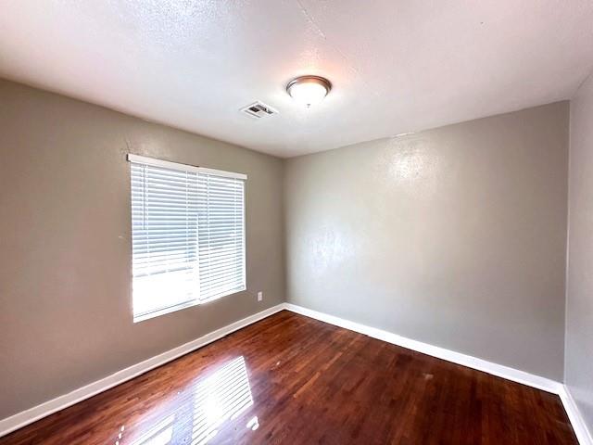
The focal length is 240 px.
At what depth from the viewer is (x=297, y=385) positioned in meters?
2.10

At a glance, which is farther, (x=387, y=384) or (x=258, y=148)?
(x=258, y=148)

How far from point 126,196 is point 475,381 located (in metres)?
3.58

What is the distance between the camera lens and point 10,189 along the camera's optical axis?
1.65 metres

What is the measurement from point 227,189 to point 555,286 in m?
3.40

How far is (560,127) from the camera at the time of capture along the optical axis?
196 centimetres

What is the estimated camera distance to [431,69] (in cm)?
155

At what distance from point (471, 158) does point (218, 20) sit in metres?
2.43

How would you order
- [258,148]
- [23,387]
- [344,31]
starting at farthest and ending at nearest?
[258,148]
[23,387]
[344,31]

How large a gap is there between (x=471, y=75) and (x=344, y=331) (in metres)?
2.91

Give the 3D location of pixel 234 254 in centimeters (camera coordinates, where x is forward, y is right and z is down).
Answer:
(322, -83, 43)

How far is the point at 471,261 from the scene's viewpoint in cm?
235

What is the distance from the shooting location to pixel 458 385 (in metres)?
2.09

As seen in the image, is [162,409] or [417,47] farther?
[162,409]

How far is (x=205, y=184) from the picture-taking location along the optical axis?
2.84 meters

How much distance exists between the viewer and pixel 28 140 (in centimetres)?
172

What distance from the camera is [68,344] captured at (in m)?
1.88

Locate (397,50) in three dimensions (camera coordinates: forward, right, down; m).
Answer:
(1.37, 0.58, -0.99)

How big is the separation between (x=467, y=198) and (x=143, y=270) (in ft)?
10.7

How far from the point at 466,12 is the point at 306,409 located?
2.61m

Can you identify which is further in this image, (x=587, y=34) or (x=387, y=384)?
(x=387, y=384)

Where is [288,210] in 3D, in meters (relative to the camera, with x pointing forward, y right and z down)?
(3.87, -0.13, -0.19)

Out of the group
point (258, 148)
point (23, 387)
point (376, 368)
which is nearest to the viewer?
point (23, 387)
